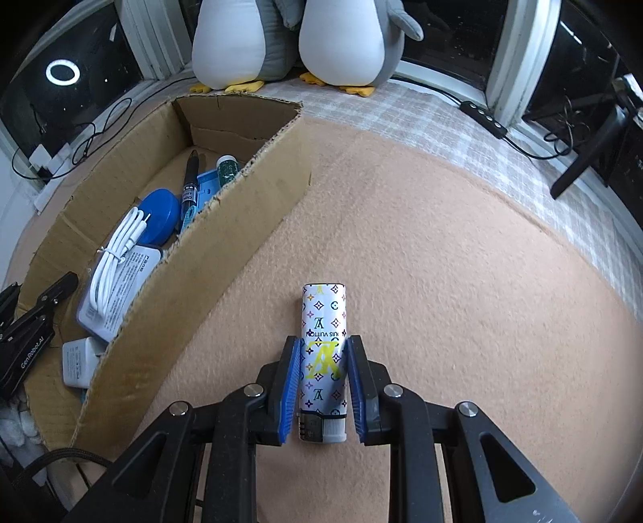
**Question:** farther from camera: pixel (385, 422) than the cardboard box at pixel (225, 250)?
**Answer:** no

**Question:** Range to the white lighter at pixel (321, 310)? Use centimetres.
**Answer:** The camera is 12.1 centimetres from the white lighter at pixel (321, 310).

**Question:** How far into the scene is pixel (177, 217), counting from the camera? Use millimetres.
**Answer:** The camera is 157 millimetres from pixel (177, 217).

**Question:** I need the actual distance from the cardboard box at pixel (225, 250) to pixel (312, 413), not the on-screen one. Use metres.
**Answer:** I get 0.090 metres.

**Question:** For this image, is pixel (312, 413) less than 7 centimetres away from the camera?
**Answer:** no

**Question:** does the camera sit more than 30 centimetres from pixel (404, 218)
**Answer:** no

